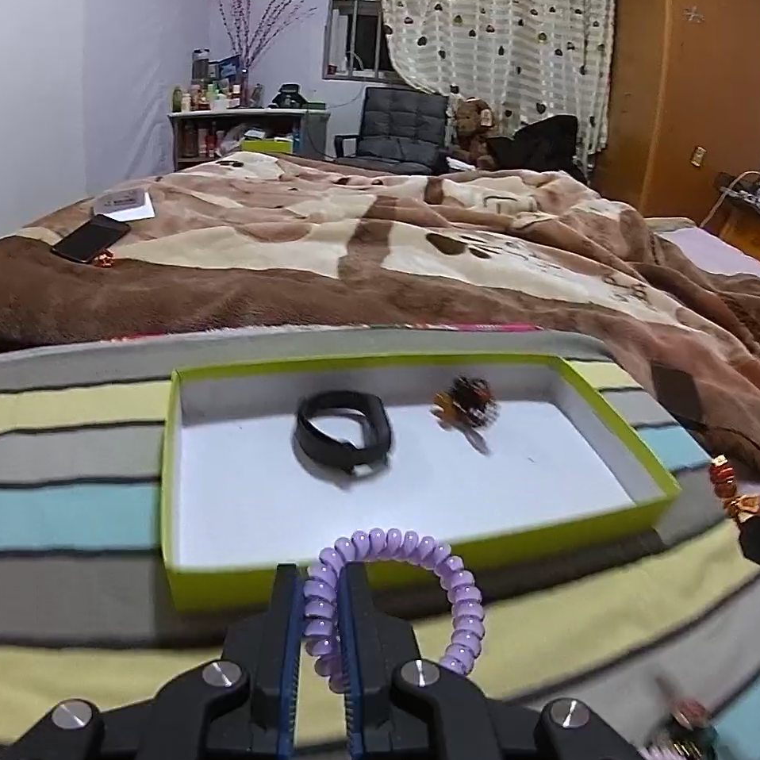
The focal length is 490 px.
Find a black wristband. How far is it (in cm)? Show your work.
Location: (331, 452)
Edges: (295, 431), (390, 431)
Size in the image = 390 - 295 = 95 px
Actual size: about 5.3 cm
Depth = focal length * actual size / size in the image = 490 * 5.3 / 95 = 27.3 cm
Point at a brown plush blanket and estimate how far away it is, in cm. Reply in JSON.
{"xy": [251, 237], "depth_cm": 77.4}
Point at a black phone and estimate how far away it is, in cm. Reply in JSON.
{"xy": [101, 230], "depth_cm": 74.7}
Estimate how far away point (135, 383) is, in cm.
33.0
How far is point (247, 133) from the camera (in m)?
2.092
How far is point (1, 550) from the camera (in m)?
0.210
